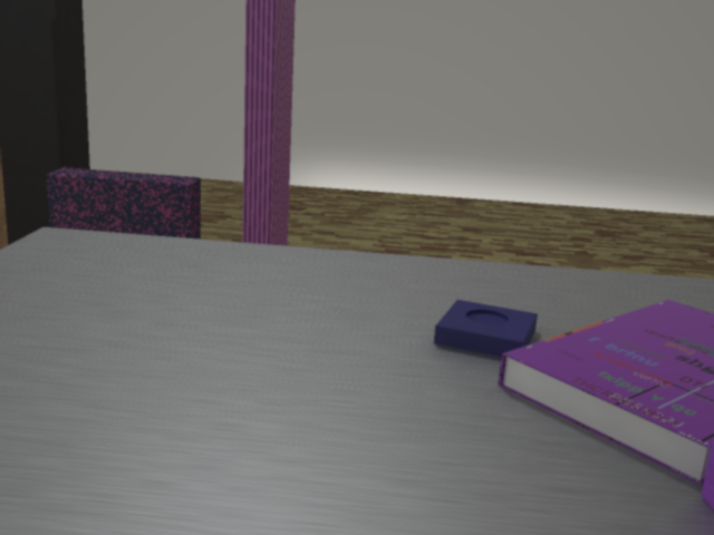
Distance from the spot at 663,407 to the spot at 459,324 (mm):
155
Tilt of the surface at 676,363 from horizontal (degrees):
0
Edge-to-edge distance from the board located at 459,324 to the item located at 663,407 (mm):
16
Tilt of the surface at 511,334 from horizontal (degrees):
2
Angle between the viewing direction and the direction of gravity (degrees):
73
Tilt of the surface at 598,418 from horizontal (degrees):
90
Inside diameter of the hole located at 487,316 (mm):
30
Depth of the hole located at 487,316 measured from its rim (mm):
3
